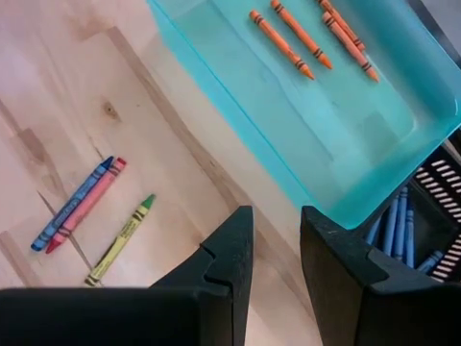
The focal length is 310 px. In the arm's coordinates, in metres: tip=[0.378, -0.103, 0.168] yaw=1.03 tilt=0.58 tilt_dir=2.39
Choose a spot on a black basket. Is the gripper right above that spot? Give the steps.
Black basket: at (427, 221)
Spot straight below the gripper: (238, 231)
Error right in the picture ≈ 0.193 m
Error up in the picture ≈ 0.010 m
Picture right, in the arm's axes = (cos(yaw), sin(yaw)) = (cos(1.03), sin(1.03)) = (0.515, 0.857)
Picture up, in the arm's axes = (-sin(yaw), cos(yaw)) = (-0.857, 0.515)
Move = error right × picture right + error up × picture up = 0.193 × (0.515, 0.857) + 0.010 × (-0.857, 0.515) = (0.091, 0.171) m
Target = tip + move = (0.378, -0.103) + (0.091, 0.171) = (0.469, 0.068) m
Distance to move = √(0.091² + 0.171²) = 0.194 m
Lined up (within 0.02 m)? 0.194 ≥ 0.02, so no
